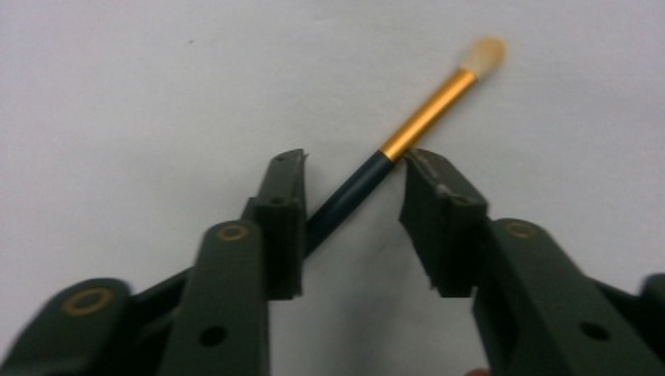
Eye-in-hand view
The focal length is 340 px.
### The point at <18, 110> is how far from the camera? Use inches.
4.3 inches or so.

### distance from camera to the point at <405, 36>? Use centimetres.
Roughly 10.8 centimetres.

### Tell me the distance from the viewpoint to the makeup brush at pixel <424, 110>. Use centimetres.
Depth: 10.7 centimetres.

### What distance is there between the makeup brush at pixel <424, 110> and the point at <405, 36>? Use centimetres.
My estimate is 2.5 centimetres.

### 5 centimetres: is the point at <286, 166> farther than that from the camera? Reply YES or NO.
YES

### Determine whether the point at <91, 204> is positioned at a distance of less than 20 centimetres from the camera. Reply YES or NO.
YES

